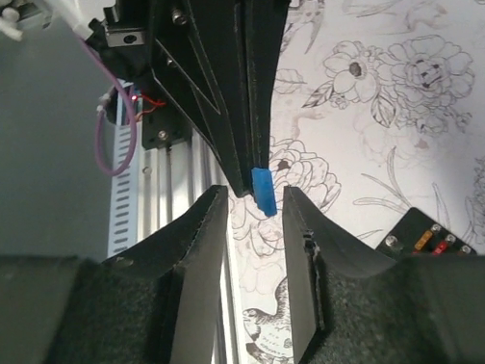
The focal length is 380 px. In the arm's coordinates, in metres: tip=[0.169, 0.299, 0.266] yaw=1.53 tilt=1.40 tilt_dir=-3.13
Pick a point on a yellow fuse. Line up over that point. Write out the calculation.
Yellow fuse: pixel (426, 236)
Where the gripper would land: (252, 201)
Offset right in the picture: about 0.097 m
Offset up in the picture: about 0.039 m, after correcting for the viewing angle (in raw pixels, the point is below the landing spot)
Picture right, in the arm's axes = (cos(yaw), sin(yaw)) = (cos(1.53), sin(1.53)) = (0.041, 0.999)
Picture up, in the arm's axes = (-sin(yaw), cos(yaw)) = (-0.999, 0.041)
Move = offset right * picture right + offset up * picture up = 0.097 * (0.041, 0.999) + 0.039 * (-0.999, 0.041) = (-0.035, 0.099) m
New position = tip + move = (0.169, 0.299) + (-0.035, 0.099) = (0.134, 0.398) m
Length of the move = sqrt((-0.035)^2 + 0.099^2) = 0.105 m
Lined up to begin with (within 0.02 m)? 0.105 >= 0.02, so no
